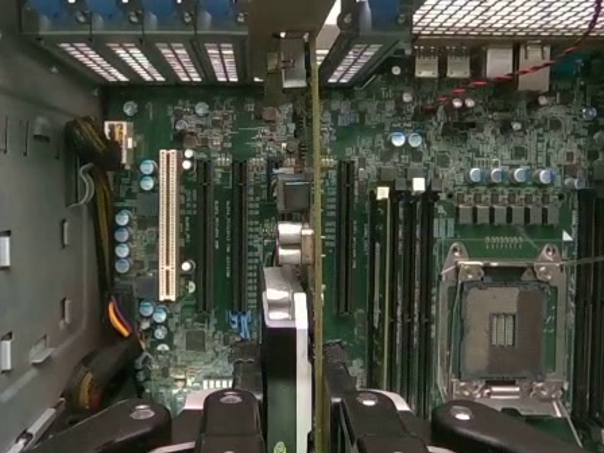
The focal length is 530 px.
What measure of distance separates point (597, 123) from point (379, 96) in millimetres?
131

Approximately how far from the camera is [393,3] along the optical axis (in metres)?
0.19

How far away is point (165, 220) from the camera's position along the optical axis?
0.29 metres

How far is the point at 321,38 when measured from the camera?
21.7 centimetres

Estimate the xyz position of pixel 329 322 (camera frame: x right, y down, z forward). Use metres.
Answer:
(0.016, 0.056, 0.319)

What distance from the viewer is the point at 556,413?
0.33 meters

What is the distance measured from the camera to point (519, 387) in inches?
12.96

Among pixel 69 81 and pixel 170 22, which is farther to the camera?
pixel 69 81

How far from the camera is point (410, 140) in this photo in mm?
313

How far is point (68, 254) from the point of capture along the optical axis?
9.93 inches

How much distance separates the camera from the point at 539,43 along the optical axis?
287 mm

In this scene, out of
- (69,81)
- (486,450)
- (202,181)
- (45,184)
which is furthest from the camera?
(202,181)

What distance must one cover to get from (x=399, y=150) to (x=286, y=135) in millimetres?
67

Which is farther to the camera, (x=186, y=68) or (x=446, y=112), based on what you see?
(x=446, y=112)

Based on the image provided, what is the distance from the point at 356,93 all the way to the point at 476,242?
0.370ft

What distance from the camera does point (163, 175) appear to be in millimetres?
294

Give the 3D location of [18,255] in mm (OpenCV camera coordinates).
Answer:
(-110, 11, 197)

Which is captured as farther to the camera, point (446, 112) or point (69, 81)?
point (446, 112)

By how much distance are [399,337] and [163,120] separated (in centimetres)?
18.8

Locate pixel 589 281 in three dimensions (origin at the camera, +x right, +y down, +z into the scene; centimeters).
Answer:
(16.9, 3.2, 32.8)

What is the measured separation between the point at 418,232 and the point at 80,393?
0.20m

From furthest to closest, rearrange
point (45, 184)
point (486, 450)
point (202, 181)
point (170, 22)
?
point (202, 181)
point (45, 184)
point (170, 22)
point (486, 450)

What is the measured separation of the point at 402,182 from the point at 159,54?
0.487 feet
